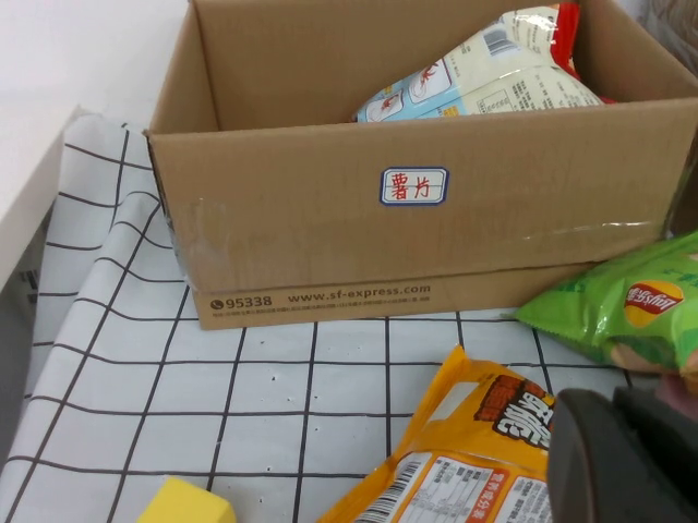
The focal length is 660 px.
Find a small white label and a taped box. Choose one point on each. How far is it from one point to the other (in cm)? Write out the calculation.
Small white label: pixel (406, 185), depth ≈ 37.8 cm
Taped box: pixel (295, 228), depth ≈ 39.3 cm
Difference in the image plane ≈ 6.9 cm
Depth difference = 39.3 − 37.8 = 1.5 cm
Straight-line distance = √(difference in the image plane² + depth difference²) = √(6.9² + 1.5²) = 7.1 cm
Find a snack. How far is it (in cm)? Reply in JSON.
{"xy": [469, 462], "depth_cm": 28.4}
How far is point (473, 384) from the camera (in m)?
0.348
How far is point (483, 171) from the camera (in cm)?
37.6
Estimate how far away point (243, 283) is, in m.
0.421
